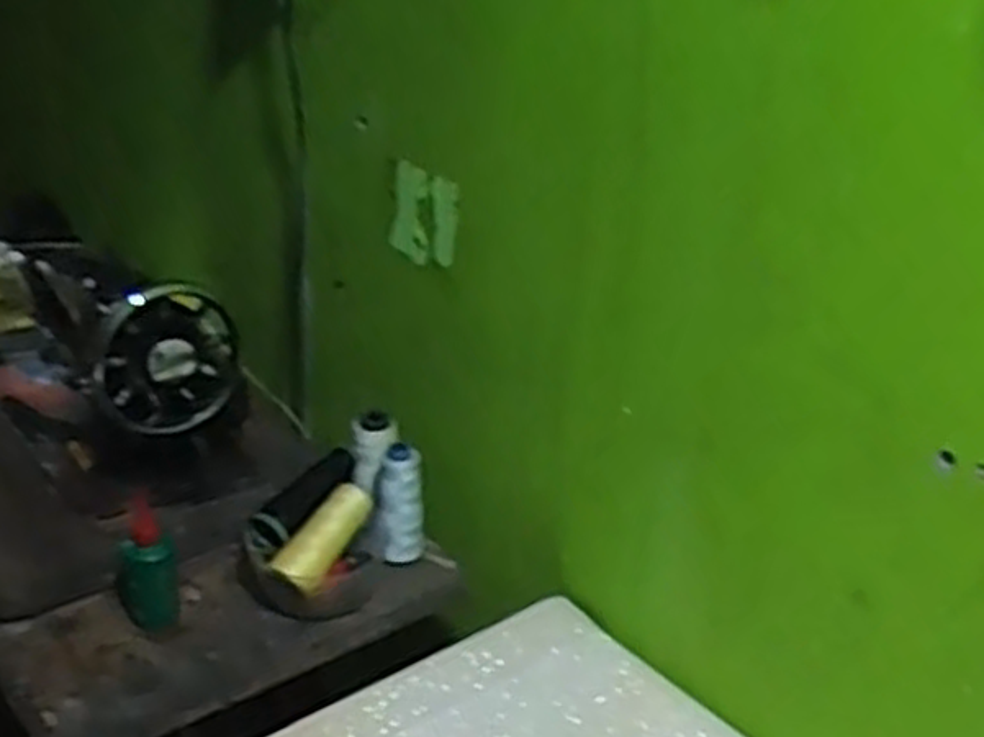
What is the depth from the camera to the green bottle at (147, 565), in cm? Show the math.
Edges: (139, 493), (152, 635)
True size across the line of sight ≈ 12.0 cm
Size in pixels = √((152 − 139)² + (635 − 493)²) = 143 px
Focal length ≈ 1120 px
Distance = focal length × true size / size in pixels = 1120 × 12.0 / 143 = 94.0 cm
